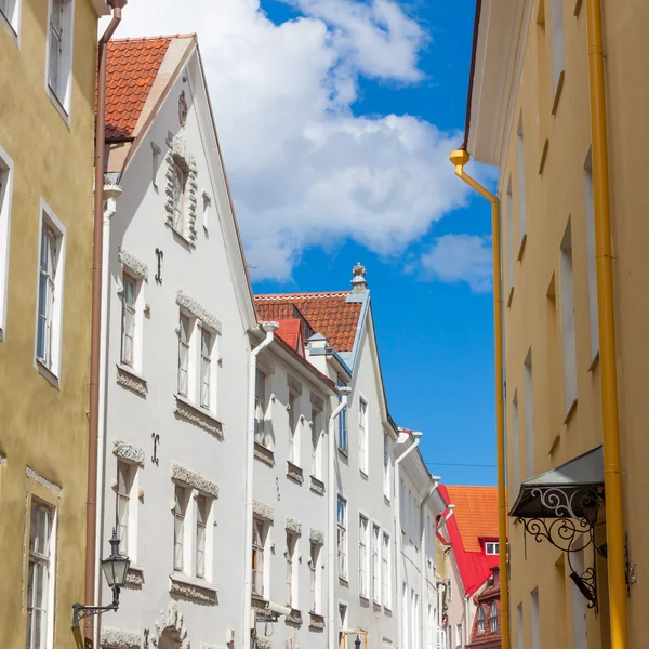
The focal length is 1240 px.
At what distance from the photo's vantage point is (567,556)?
11.7 meters

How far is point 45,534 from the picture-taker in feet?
46.0

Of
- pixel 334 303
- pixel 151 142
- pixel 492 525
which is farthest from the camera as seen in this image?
pixel 492 525

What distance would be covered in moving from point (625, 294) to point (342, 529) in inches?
913

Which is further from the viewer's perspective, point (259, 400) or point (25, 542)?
point (259, 400)

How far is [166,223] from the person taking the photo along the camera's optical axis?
20750 mm

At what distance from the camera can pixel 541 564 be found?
14086mm

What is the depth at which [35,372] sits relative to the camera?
531 inches

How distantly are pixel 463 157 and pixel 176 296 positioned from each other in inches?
221

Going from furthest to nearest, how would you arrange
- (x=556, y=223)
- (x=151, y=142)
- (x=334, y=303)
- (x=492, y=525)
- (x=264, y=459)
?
(x=492, y=525) > (x=334, y=303) > (x=264, y=459) > (x=151, y=142) > (x=556, y=223)

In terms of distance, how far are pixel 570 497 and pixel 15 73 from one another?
769cm

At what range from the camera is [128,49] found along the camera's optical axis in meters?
22.3

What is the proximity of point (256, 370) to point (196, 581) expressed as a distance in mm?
5573

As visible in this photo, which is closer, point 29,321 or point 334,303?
point 29,321

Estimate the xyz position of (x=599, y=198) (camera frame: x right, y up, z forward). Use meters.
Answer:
(1.98, 0.91, 8.95)

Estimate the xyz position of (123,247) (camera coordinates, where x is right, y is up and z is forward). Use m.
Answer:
(-3.03, 1.17, 18.77)

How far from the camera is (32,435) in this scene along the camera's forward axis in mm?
13352

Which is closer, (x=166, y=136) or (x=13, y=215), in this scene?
(x=13, y=215)

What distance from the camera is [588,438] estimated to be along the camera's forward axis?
10.3m

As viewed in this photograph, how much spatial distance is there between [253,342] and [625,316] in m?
16.8

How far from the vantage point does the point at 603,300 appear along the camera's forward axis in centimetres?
878

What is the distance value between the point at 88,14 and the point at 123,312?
4.56 m

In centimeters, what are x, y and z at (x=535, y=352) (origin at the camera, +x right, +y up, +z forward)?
(245, -32, 1440)
